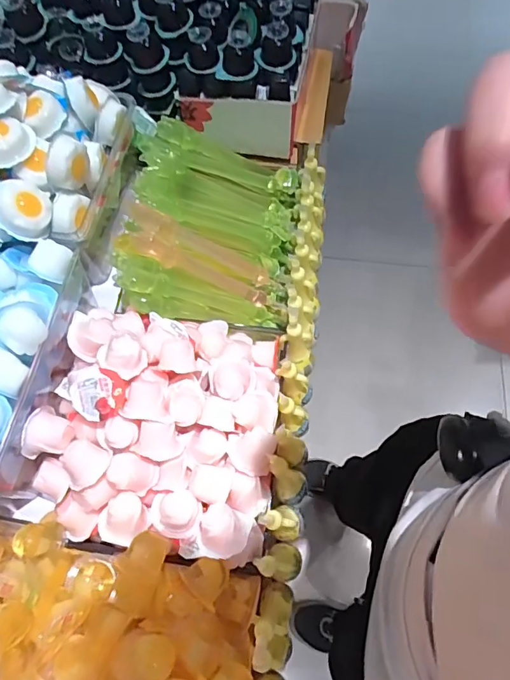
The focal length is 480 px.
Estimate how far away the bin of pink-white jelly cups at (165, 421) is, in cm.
57.2
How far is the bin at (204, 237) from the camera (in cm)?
71.2
